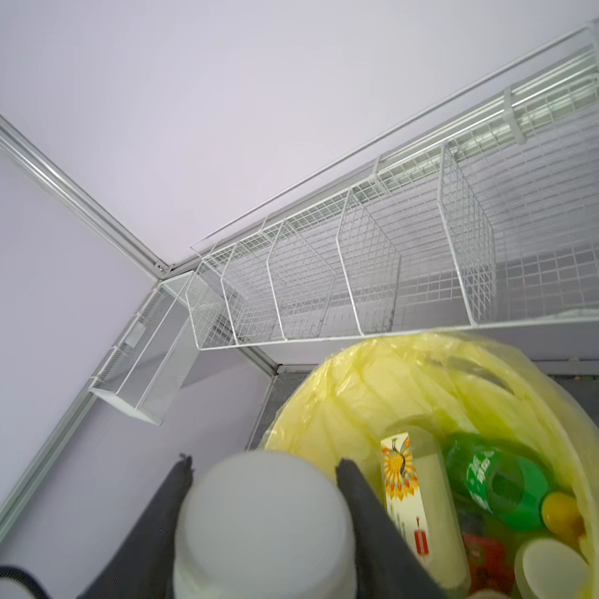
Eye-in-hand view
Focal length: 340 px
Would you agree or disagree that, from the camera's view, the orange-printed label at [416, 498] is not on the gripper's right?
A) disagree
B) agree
A
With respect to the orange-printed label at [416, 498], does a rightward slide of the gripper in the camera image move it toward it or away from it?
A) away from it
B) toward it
B
